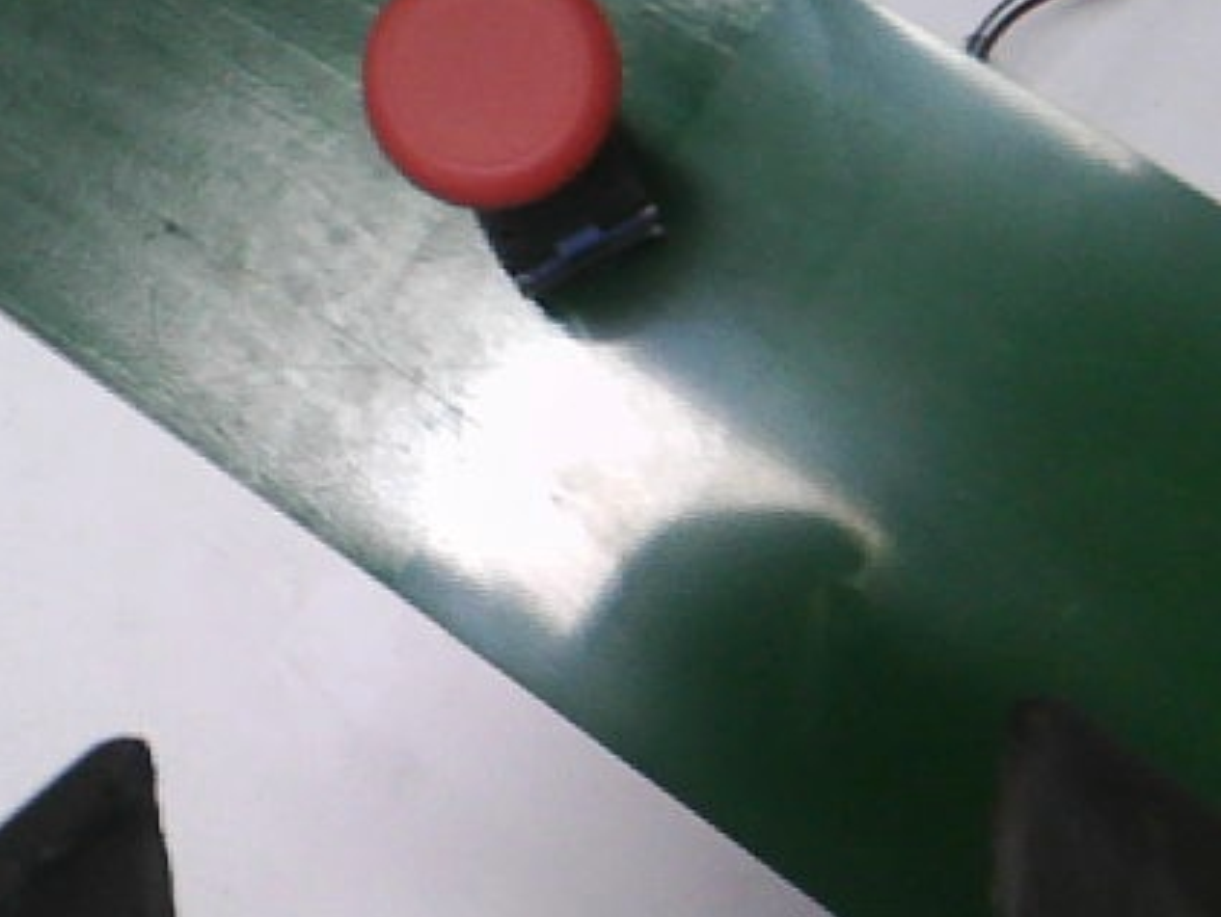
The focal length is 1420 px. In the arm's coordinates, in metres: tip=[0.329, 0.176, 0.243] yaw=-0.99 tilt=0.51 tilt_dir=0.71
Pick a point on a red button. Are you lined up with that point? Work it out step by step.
Red button: pixel (496, 56)
Spot straight below the gripper: (658, 733)
Error right in the picture ≈ -0.016 m
Error up in the picture ≈ 0.093 m
Picture right, in the arm's axes = (cos(yaw), sin(yaw)) = (cos(-0.99), sin(-0.99)) = (0.549, -0.836)
Picture up, in the arm's axes = (-sin(yaw), cos(yaw)) = (0.836, 0.549)
Move = error right × picture right + error up × picture up = -0.016 × (0.549, -0.836) + 0.093 × (0.836, 0.549) = (0.069, 0.064) m
Goal = tip + move = (0.329, 0.176) + (0.069, 0.064) = (0.398, 0.240) m
Distance to move = √(0.069² + 0.064²) = 0.094 m
Lined up (within 0.02 m)? 0.094 ≥ 0.02, so no
